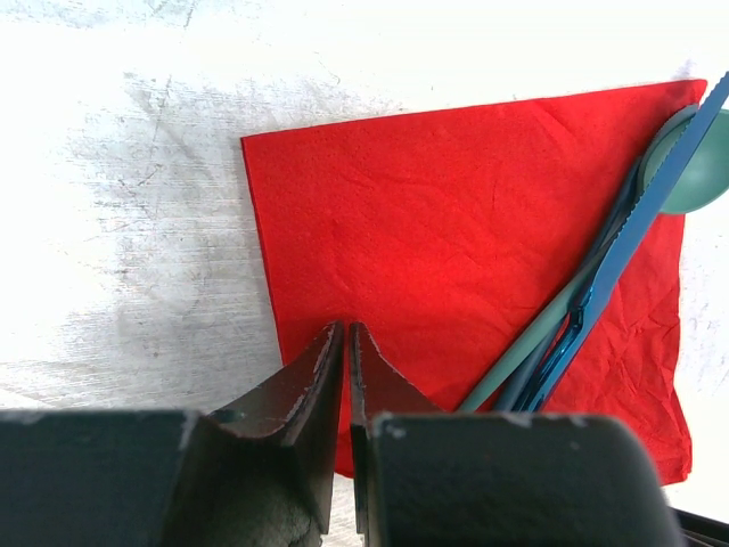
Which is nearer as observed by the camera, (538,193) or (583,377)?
(538,193)

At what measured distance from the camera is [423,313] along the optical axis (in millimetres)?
165

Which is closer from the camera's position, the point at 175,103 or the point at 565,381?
the point at 175,103

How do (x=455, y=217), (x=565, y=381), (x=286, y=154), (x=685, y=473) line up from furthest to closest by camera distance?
(x=685, y=473) > (x=565, y=381) > (x=455, y=217) > (x=286, y=154)

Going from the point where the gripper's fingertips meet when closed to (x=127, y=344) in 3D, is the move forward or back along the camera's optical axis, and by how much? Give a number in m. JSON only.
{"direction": "back", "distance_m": 0.023}

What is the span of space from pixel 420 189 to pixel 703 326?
0.709 feet

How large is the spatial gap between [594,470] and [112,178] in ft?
0.40

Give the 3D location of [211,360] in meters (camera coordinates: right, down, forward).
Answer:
(-0.047, 0.025, 0.138)

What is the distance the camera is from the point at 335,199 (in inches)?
5.43

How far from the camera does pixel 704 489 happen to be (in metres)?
0.33

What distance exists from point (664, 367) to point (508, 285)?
13.1 cm

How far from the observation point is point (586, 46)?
0.531 feet

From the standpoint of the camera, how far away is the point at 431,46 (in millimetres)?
137

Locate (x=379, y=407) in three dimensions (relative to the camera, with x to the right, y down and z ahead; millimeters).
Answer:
(3, 22, 78)

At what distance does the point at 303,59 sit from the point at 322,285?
0.07 meters

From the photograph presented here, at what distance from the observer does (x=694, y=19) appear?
18.0cm

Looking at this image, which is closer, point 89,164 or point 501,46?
point 89,164

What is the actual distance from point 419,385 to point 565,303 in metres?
0.07

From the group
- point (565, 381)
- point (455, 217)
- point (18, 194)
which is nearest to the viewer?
point (18, 194)

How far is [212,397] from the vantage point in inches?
5.59

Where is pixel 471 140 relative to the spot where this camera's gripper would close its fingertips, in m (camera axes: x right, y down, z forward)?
(0.042, -0.064, 0.002)

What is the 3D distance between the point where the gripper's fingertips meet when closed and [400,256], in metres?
0.03

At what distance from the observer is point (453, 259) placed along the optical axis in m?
0.16

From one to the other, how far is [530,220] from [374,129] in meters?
0.07

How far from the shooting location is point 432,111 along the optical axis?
0.472 feet

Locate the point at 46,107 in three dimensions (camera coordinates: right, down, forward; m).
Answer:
(-0.073, -0.040, 0.103)

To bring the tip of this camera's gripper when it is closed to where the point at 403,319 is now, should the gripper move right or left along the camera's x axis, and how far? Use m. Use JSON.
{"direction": "right", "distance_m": 0.020}
